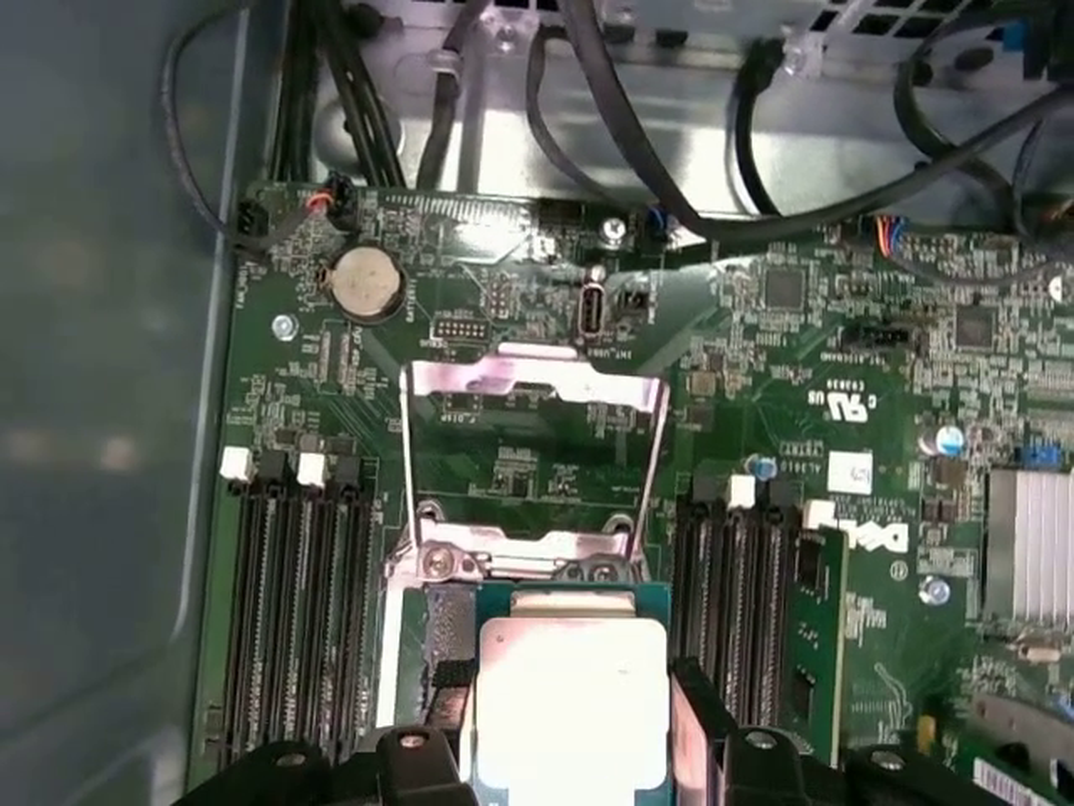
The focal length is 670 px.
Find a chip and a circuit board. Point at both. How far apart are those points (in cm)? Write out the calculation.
Chip: at (975, 323), depth ≈ 19.7 cm
Circuit board: at (826, 368), depth ≈ 19.6 cm
Offset across the image ≈ 4.8 cm
Depth offset = 19.7 - 19.6 = 0.1 cm
Total distance = √(offset across the image² + depth offset²) = √(4.8² + 0.1²) = 4.8 cm
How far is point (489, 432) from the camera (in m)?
0.194
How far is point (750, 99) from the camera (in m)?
0.207
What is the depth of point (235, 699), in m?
0.188
